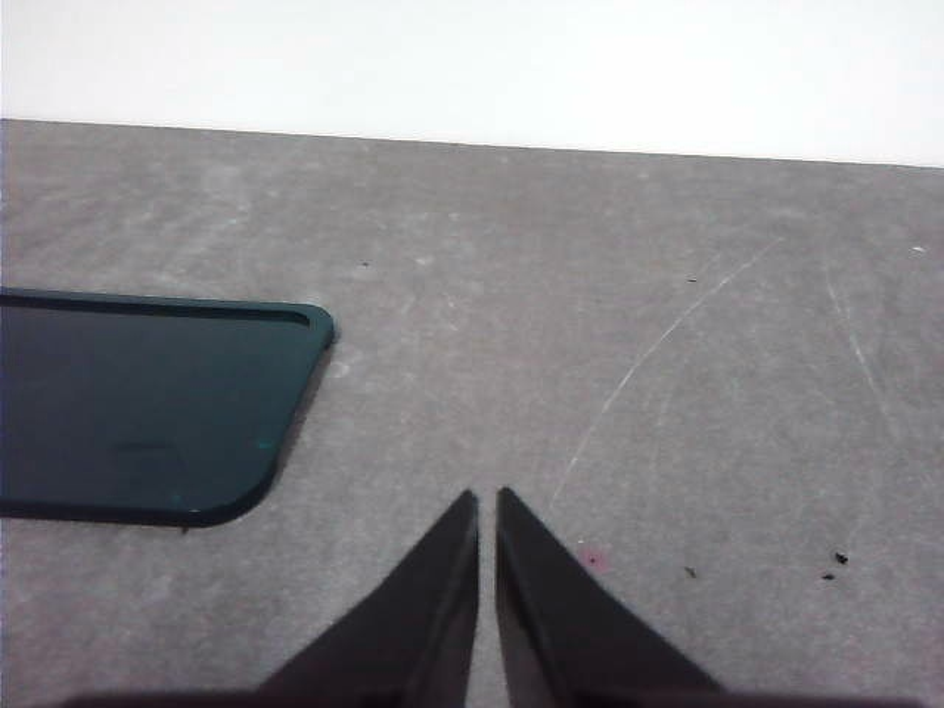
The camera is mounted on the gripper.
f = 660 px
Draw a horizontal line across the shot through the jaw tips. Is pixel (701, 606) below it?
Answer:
yes
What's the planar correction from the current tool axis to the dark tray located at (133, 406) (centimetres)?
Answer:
16.6 cm to the left and 6.6 cm down
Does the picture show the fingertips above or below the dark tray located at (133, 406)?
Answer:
below
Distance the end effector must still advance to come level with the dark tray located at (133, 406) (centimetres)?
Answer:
about 18.1 cm
